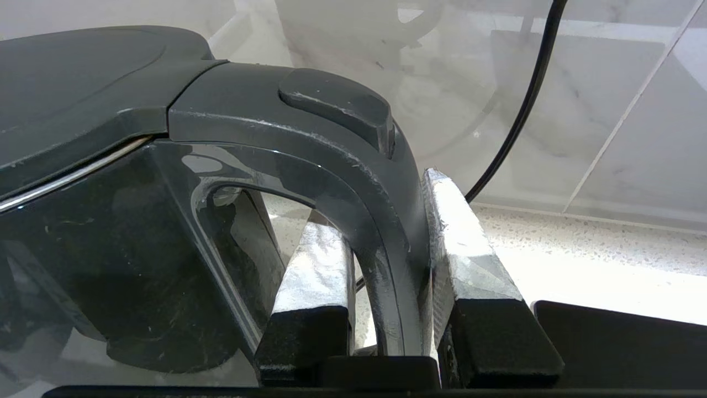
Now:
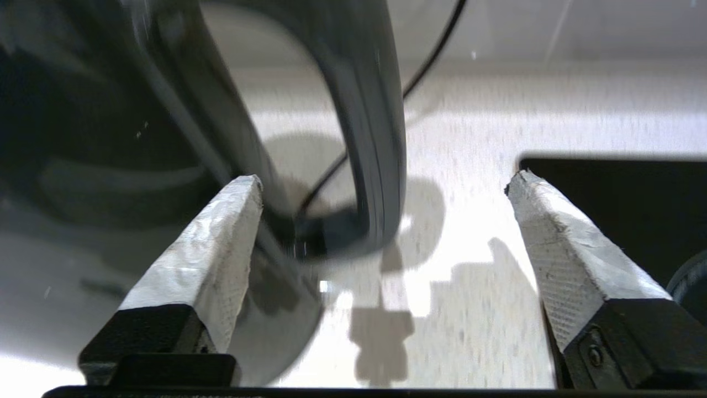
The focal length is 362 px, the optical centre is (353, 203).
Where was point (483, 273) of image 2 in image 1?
out of view
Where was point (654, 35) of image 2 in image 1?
[666, 206]
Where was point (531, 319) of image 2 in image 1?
out of view
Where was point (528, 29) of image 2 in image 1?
[550, 185]
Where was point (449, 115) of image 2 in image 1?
hidden
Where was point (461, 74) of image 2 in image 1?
[483, 212]
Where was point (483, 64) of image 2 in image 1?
[505, 207]
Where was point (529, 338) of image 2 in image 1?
out of view
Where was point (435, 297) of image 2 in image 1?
out of view
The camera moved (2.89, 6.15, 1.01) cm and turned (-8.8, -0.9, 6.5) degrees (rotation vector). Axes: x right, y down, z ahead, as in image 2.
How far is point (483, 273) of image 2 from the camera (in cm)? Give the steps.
In image 1: out of view, so can't triangulate
Depth by eye ≈ 27.3 cm
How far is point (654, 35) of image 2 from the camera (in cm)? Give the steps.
In image 1: (666, 206)
Lens distortion: small
With the camera's turn undone = (666, 206) rotated by (8.8, 0.9, -6.5) degrees = (677, 113)
Disparity in y = 113 - 35 = 78 px
Pixels from centre = 113 - 203 = -90 px
Depth = (focal length * move down - pixels from centre * move ahead) / disparity = (362 * 6.15 - (-90) * 1.01) / 78 = (2226.3 - (-90.9)) / 78 = 2317.2 / 78 = 29.7 cm
